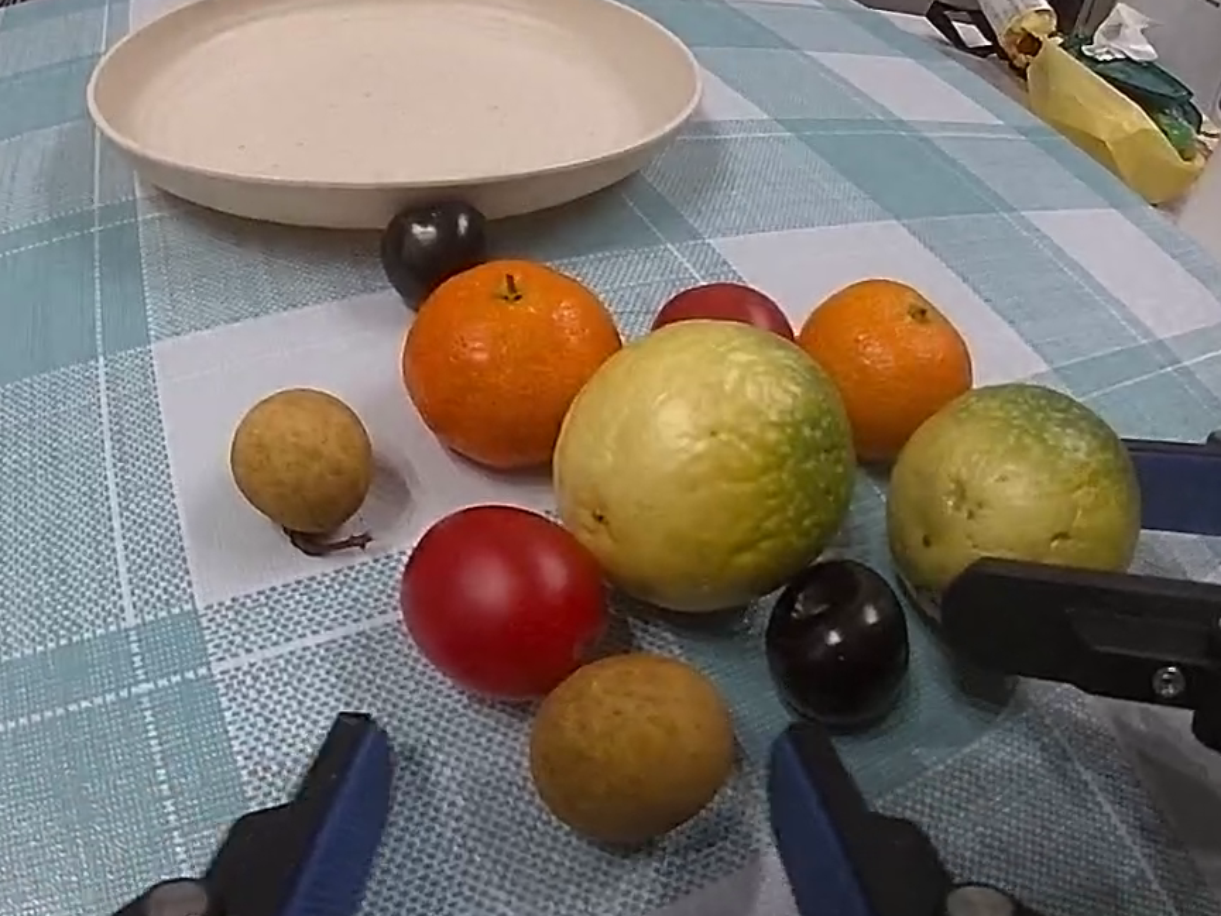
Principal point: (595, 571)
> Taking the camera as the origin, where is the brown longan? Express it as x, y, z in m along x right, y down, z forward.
(0.008, 0.035, 0.127)
